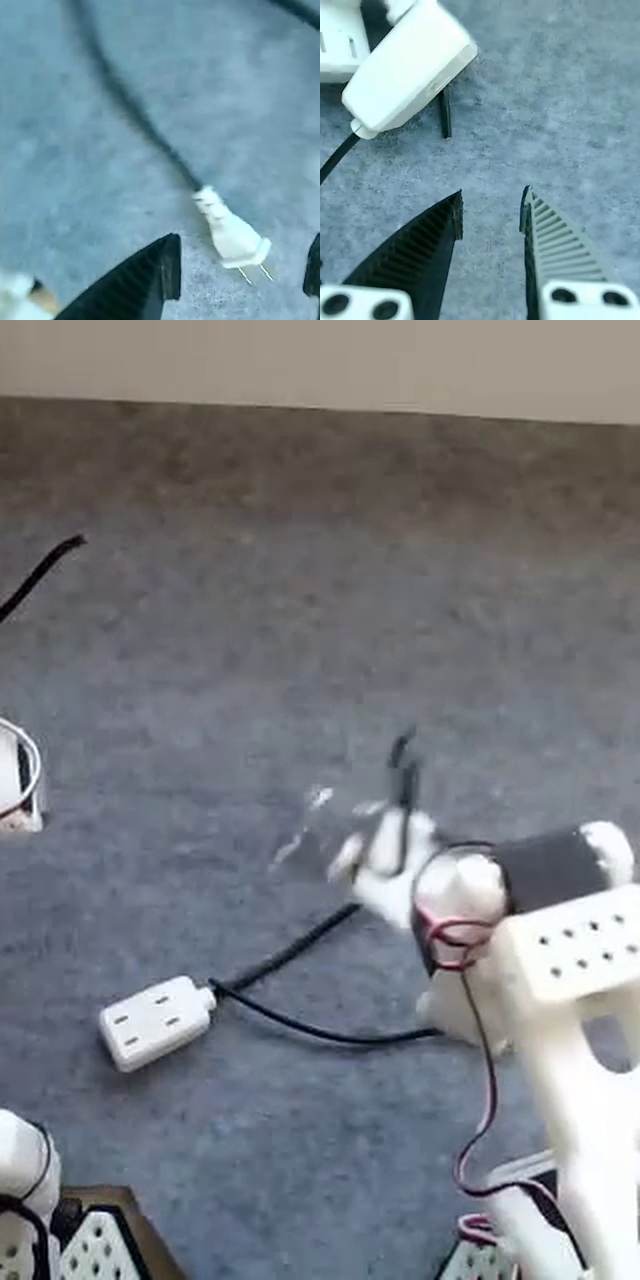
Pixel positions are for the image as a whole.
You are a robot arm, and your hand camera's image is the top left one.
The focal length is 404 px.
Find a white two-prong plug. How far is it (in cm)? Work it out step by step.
Pixel: (232, 237)
Endpoints: (218, 252), (246, 222)
Apparent size = √((246 - 218)² + (252 - 222)²) = 41 px
True size ≈ 2.0 cm
Distance from the camera = focal length · true size / apparent size = 404 · 2.0 / 41 = 19.7 cm
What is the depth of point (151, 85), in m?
0.159
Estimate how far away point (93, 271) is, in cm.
19.0
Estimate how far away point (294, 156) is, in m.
0.172
